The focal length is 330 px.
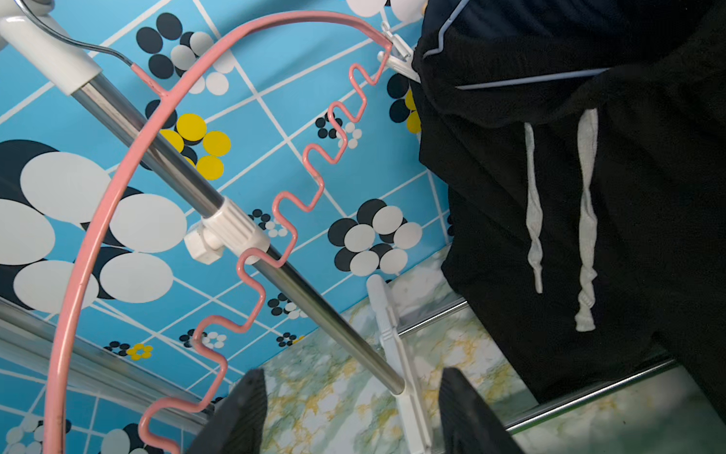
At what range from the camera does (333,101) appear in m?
0.422

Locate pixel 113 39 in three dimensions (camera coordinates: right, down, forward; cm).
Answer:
(-26.2, -18.3, 31.2)

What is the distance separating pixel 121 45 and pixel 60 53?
0.725 ft

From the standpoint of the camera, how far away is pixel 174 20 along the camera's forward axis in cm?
32.0

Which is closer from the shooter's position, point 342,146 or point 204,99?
point 204,99

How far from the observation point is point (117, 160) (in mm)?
375

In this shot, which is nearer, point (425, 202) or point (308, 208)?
point (308, 208)

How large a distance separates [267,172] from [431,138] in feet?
0.750

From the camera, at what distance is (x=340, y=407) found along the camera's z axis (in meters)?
0.544

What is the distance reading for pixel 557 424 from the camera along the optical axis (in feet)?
1.391

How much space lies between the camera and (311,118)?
0.425 m

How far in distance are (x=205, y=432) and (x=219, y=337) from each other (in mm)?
590

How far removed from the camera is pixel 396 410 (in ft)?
1.658

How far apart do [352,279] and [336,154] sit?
0.798 feet

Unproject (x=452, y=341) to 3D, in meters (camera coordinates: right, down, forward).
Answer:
(0.137, 0.164, 0.531)

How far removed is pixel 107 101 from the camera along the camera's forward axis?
0.552ft

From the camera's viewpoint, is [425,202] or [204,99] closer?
[204,99]
